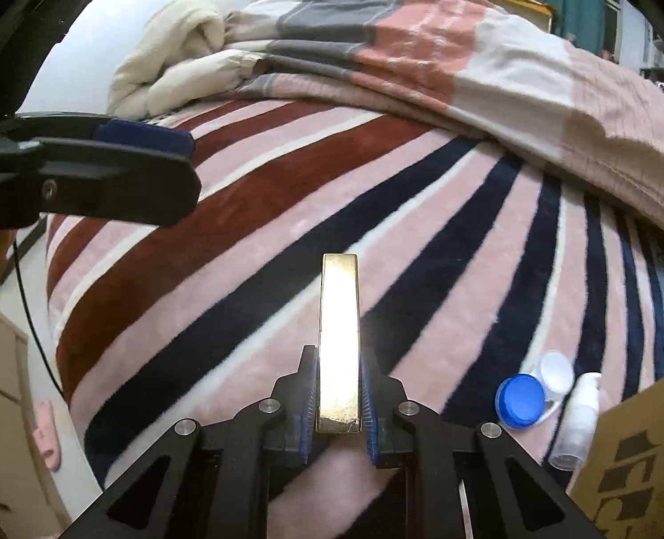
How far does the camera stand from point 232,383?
12.7 cm

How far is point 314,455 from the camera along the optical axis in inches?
4.15

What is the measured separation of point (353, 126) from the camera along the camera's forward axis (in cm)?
32.8

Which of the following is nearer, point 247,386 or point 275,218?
point 247,386

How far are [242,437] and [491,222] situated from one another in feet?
0.77

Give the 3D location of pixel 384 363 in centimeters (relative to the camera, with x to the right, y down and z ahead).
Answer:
(2.7, 4.9, 13.5)

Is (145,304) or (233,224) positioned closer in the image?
(145,304)

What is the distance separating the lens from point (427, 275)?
0.560 ft

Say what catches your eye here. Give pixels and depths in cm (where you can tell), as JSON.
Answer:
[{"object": "small white bottle", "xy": [577, 423]}, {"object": "gold bar", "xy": [340, 334], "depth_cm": 11.6}, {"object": "clear round lid", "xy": [555, 374]}, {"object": "cardboard box", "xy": [637, 463]}, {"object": "blue cap", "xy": [519, 401], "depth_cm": 10.5}]

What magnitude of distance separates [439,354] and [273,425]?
0.10 metres

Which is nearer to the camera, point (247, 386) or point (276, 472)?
point (276, 472)

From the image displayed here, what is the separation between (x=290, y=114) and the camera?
1.183 ft

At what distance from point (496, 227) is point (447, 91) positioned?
0.754 ft

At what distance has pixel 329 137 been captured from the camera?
0.30 metres

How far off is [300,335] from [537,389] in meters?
0.14

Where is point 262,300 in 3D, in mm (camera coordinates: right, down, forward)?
(-41, 18, 159)

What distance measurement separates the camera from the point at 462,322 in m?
0.15

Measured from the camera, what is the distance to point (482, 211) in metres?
0.22
